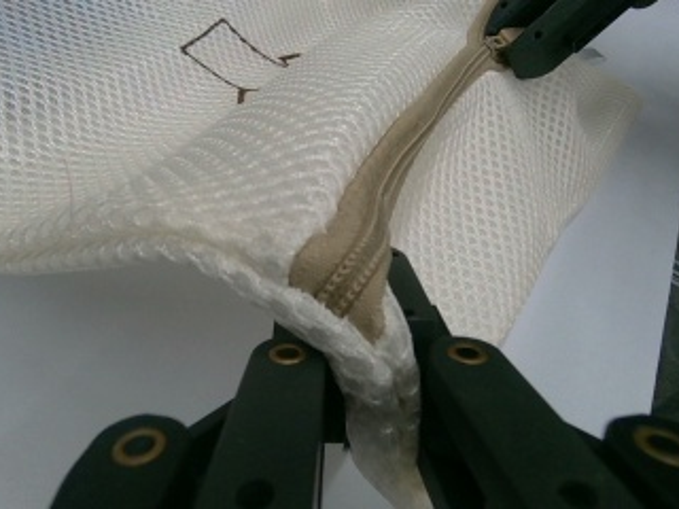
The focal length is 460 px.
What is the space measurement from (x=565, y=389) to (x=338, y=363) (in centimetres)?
12.1

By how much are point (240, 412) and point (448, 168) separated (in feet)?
0.409

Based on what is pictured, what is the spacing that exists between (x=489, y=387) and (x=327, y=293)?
0.028 metres

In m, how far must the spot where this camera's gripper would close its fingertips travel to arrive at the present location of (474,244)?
0.060

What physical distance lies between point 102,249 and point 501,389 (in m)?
0.075

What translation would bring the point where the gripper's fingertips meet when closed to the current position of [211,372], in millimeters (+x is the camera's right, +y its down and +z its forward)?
(-38, 26, 16)

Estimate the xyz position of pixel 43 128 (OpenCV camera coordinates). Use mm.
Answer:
(-99, -42, 146)

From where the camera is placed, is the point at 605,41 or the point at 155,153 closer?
the point at 155,153

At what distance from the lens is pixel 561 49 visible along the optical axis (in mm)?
181

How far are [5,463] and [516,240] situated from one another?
0.164 meters

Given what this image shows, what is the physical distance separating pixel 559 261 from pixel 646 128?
13.6cm

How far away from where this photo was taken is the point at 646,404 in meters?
0.168

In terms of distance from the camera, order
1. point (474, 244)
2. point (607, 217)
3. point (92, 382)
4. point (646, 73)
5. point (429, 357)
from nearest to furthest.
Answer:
point (429, 357) < point (92, 382) < point (474, 244) < point (607, 217) < point (646, 73)

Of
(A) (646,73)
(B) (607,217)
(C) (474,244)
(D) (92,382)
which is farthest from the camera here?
(A) (646,73)

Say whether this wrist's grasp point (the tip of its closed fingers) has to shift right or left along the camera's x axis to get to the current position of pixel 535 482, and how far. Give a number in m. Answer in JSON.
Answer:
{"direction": "right", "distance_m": 0.020}

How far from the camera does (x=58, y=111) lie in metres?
0.153

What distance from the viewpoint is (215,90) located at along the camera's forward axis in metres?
0.190

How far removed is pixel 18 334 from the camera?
121mm

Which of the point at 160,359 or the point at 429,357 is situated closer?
the point at 429,357

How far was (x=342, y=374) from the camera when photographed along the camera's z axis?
0.246ft

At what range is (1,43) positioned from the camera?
151 mm

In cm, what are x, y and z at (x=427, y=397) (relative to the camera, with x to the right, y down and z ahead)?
(1.4, 2.3, 7.4)

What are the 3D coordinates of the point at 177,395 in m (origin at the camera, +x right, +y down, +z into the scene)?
(-0.045, 0.039, 0.124)

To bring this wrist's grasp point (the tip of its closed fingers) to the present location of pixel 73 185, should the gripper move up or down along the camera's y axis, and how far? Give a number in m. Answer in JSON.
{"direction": "up", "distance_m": 0.029}

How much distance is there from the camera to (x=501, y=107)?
0.179m

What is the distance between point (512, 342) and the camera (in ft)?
0.538

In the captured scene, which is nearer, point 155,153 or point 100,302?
point 100,302
